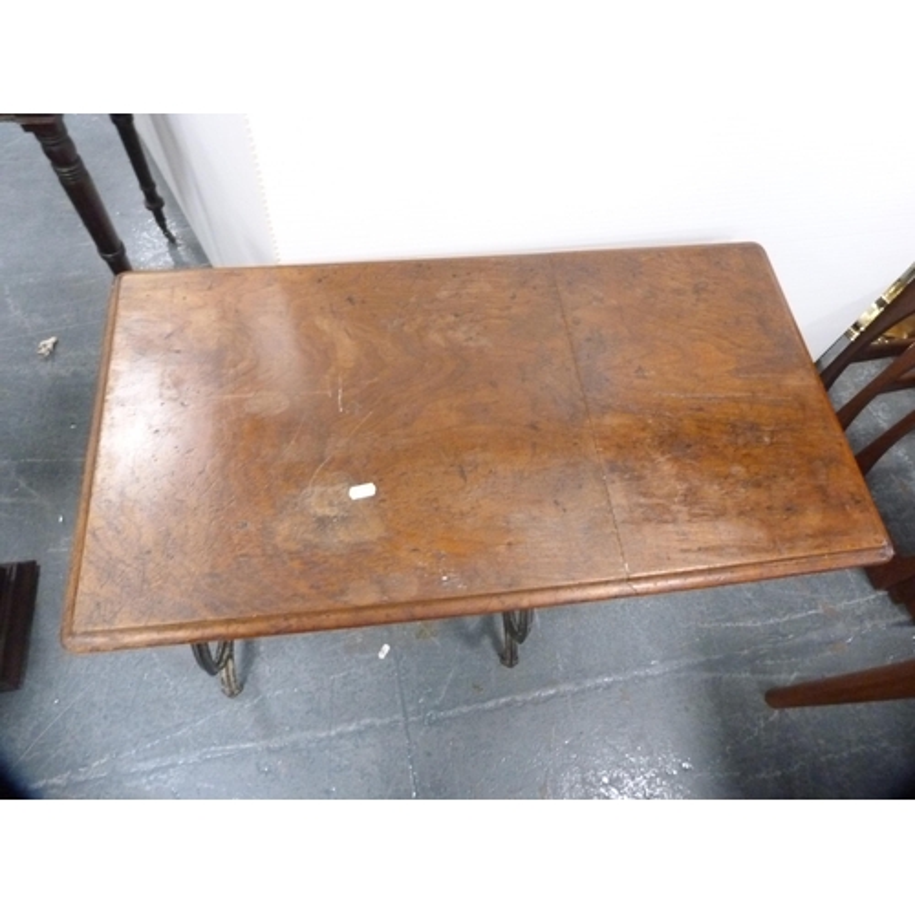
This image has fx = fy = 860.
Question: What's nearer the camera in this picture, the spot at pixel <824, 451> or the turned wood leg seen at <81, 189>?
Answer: spot at pixel <824, 451>

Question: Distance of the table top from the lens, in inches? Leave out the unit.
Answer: 39.1

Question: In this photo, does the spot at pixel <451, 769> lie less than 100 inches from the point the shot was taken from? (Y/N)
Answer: Y

